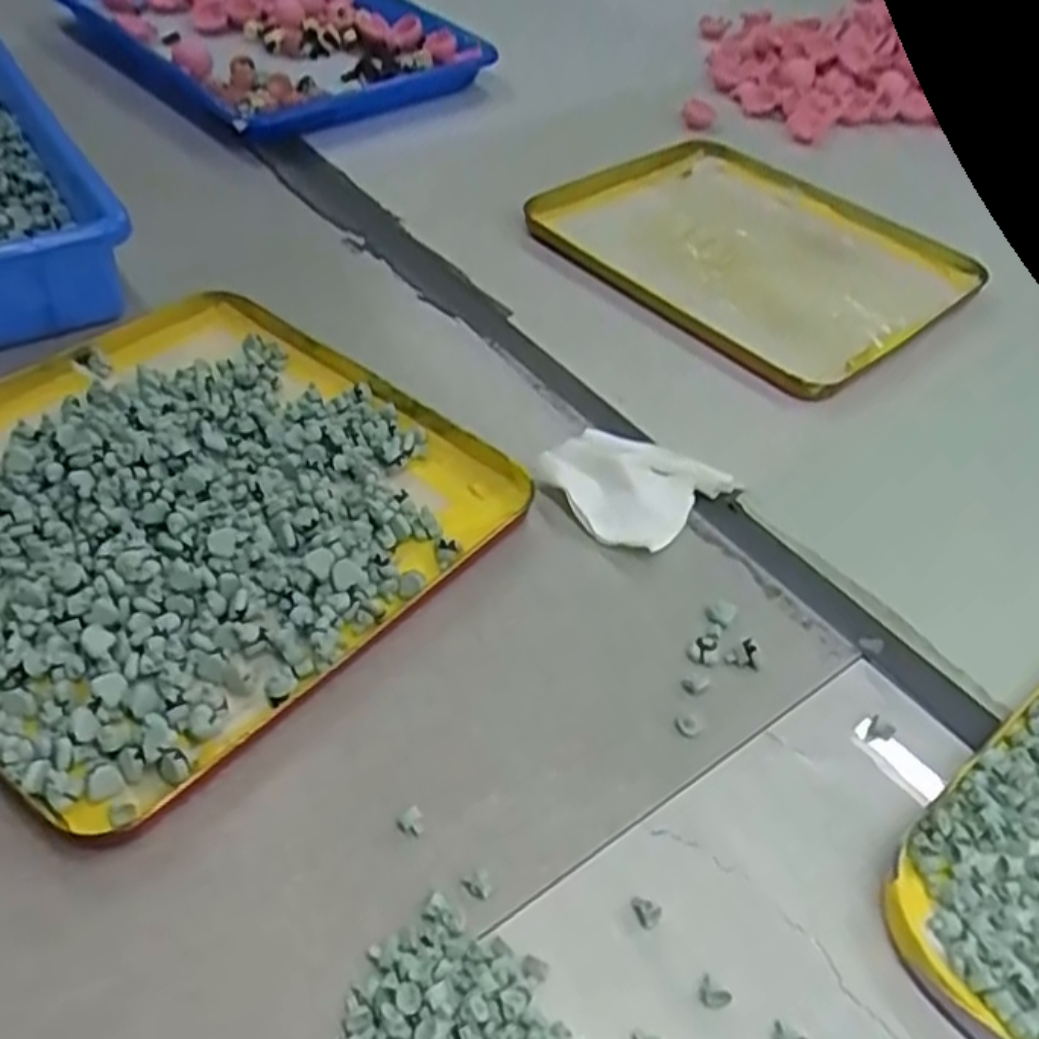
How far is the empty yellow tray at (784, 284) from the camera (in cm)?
60.7
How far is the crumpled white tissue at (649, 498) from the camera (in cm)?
44.8
